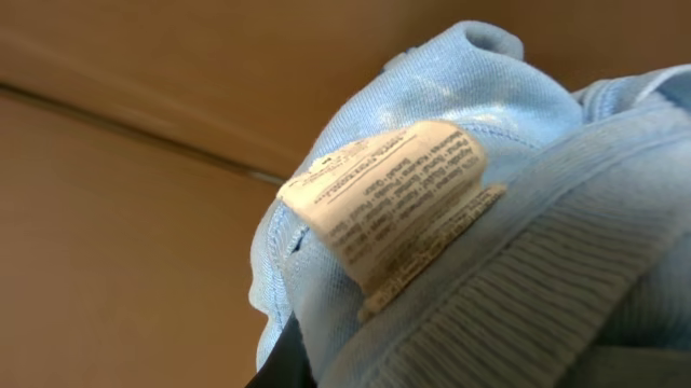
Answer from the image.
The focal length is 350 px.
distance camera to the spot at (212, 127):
0.388 meters
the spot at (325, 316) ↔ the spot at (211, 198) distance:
0.454 meters
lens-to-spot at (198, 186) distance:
0.474 meters
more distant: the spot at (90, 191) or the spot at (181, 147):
The spot at (181, 147)
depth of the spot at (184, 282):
0.437 meters
